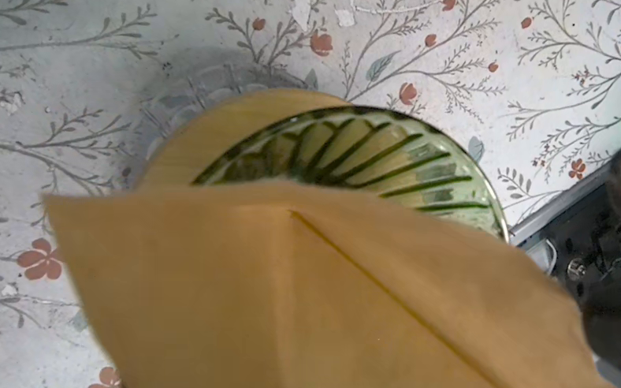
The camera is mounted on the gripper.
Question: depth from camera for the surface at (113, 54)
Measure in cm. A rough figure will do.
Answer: Roughly 25 cm.

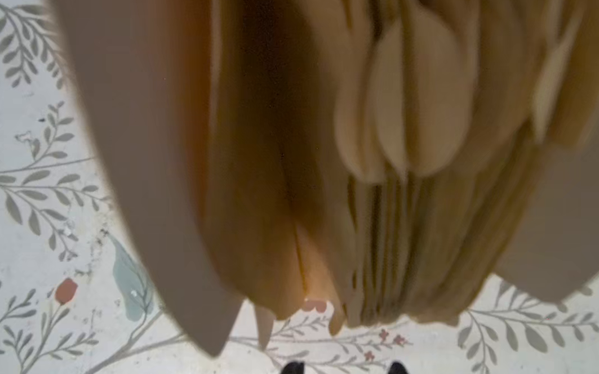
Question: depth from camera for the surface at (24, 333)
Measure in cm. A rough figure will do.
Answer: Roughly 16 cm.

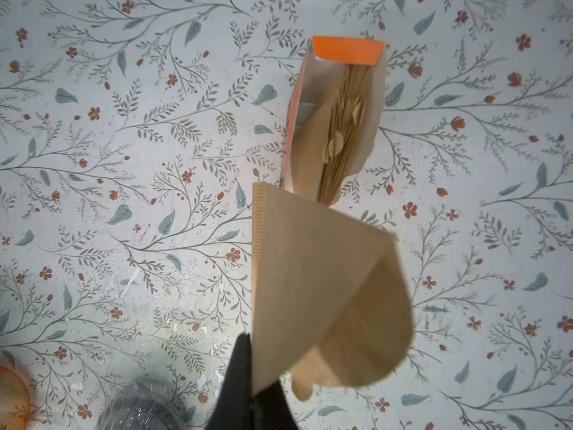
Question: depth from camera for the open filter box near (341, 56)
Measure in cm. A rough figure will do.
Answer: Roughly 18 cm.

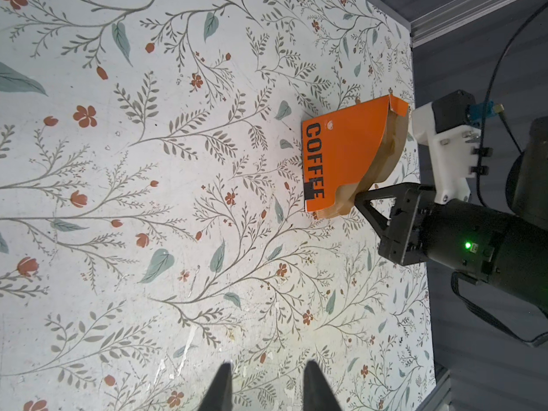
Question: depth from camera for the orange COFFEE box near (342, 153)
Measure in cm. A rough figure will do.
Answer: Roughly 34 cm.

